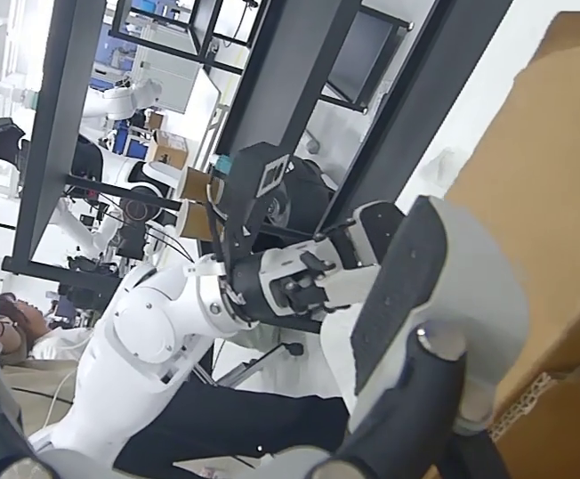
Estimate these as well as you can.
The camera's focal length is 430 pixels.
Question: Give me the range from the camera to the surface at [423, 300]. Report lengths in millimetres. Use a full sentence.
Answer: Looking through the camera, the surface at [423, 300] is about 86 mm away.

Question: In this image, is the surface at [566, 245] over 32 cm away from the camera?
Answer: no

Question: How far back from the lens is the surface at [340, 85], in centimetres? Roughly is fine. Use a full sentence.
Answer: Seen from the camera, the surface at [340, 85] lies at a depth of 176 cm.

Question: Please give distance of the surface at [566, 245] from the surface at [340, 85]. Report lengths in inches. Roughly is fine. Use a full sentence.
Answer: Between the surface at [566, 245] and the surface at [340, 85], the distance is 66 in.

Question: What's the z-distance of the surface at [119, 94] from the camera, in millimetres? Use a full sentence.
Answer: In this image, the depth of the surface at [119, 94] is roughly 1307 mm.

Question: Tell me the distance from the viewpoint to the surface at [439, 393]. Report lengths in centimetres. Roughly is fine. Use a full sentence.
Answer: The surface at [439, 393] lies at roughly 8 cm from the camera.

